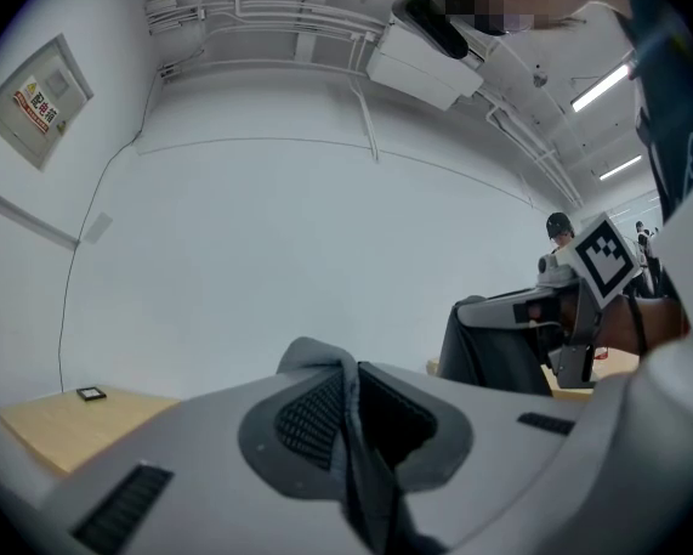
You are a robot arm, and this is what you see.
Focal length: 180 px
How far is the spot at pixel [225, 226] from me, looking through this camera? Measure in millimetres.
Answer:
776 millimetres.
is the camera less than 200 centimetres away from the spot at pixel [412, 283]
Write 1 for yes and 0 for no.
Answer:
1
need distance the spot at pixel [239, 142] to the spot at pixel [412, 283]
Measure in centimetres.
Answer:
133.4 centimetres.
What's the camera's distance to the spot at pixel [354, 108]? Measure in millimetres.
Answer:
1168 millimetres.
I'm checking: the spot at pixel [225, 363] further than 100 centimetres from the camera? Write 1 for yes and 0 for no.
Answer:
0
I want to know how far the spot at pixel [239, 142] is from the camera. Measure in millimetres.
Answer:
859 millimetres.
